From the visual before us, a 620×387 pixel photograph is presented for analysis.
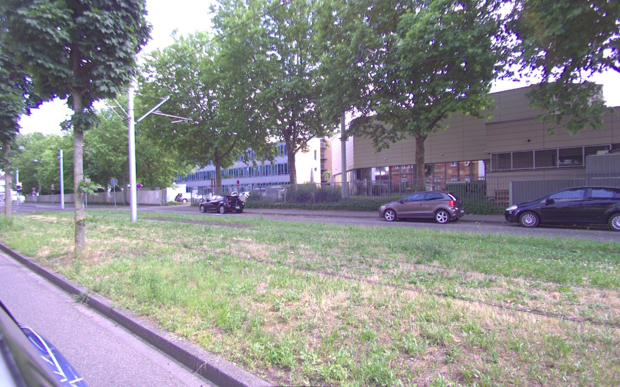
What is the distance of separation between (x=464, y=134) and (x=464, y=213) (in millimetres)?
12686

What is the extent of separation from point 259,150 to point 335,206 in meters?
11.2

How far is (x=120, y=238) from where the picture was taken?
10471 millimetres

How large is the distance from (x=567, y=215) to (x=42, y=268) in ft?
50.0

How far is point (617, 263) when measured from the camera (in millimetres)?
5419

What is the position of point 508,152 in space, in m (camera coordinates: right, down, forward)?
(14.30, -2.74, 22.69)

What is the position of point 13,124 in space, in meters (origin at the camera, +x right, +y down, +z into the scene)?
(-11.85, -2.70, 13.09)

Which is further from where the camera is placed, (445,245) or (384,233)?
(384,233)

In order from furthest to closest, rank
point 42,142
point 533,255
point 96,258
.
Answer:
point 42,142 → point 96,258 → point 533,255

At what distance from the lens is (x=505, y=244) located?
26.0ft

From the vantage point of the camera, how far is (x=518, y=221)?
1232 cm

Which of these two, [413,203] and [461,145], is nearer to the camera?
[413,203]

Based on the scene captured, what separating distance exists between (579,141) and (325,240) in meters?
16.3

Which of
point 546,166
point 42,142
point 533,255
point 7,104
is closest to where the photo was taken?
point 533,255

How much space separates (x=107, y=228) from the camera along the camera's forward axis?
14.5 m

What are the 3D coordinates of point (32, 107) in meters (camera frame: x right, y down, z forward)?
(-12.75, -3.86, 15.05)

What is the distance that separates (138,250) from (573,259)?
9195mm

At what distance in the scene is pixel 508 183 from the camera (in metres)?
18.9

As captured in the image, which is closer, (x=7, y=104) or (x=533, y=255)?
(x=533, y=255)

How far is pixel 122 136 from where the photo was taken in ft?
143

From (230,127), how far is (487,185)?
67.0 ft

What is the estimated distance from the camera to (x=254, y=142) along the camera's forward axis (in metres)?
30.0

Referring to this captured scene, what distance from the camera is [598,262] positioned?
220 inches
